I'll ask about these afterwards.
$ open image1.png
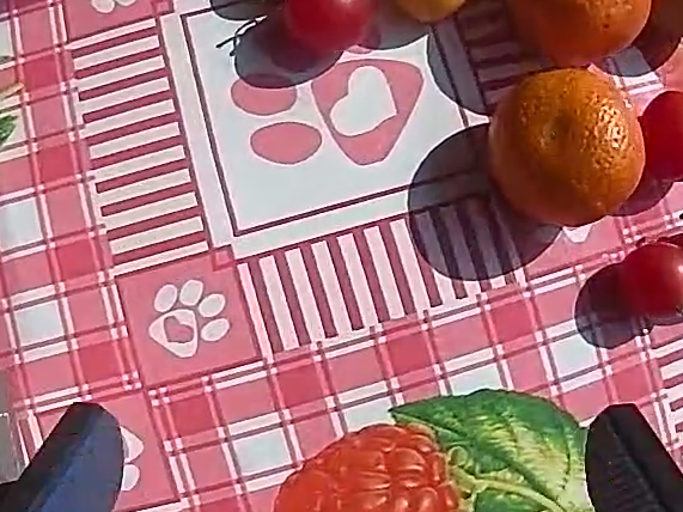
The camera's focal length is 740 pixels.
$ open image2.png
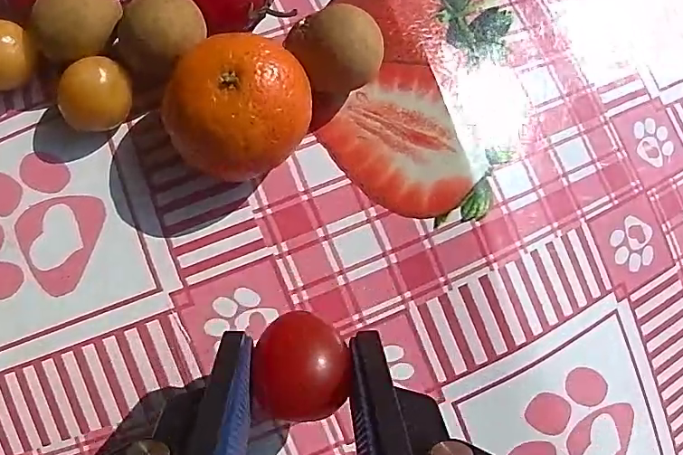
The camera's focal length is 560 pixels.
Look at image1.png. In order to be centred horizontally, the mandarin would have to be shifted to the left.
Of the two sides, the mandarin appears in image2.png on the left.
